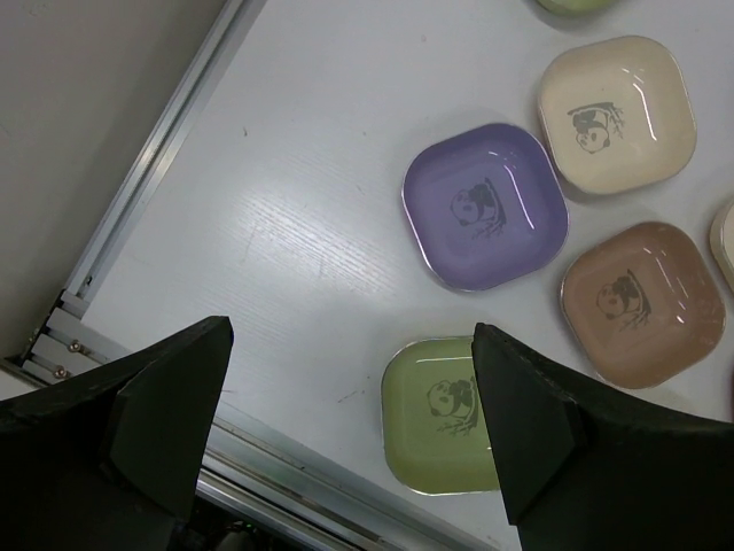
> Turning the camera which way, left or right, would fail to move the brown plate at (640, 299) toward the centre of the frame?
Left
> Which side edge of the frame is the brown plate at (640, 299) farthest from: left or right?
Left
